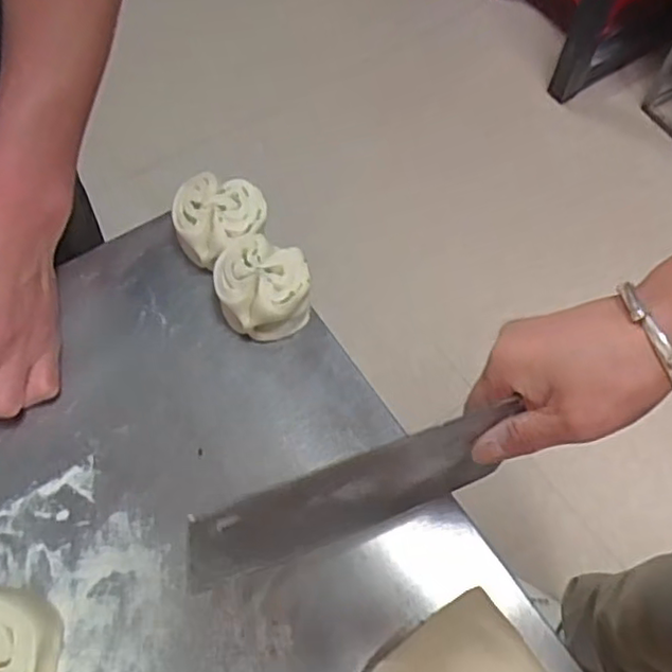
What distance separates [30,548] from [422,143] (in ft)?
4.281

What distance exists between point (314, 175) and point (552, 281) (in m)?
0.520

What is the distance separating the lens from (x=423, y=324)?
128.3cm

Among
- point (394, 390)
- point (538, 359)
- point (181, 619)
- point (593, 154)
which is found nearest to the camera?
point (538, 359)

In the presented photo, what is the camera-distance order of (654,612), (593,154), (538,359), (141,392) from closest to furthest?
1. (538,359)
2. (141,392)
3. (654,612)
4. (593,154)

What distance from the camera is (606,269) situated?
4.543 feet

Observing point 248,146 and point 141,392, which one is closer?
point 141,392

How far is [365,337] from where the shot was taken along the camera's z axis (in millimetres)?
1261

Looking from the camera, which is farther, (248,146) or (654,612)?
(248,146)

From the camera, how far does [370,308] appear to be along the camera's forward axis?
4.181 ft

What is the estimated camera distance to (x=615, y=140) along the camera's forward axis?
1.513m

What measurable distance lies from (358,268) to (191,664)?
0.960 meters

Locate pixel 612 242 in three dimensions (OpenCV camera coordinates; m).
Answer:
(0.547, -0.186, 1.395)

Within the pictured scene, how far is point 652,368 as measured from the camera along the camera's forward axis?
0.314 metres

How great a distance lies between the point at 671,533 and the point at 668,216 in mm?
647

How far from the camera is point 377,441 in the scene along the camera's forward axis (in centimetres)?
44.2

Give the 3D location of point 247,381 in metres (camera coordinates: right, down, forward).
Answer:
(-0.060, 0.030, 0.465)

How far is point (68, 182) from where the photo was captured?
0.457 metres

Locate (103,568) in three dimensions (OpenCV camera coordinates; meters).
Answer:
(-0.138, 0.138, 0.404)

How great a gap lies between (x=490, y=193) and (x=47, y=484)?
1185 mm

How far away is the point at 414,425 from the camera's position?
1.203 m

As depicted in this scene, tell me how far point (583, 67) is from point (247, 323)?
1.307 metres

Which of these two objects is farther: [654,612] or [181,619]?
[654,612]
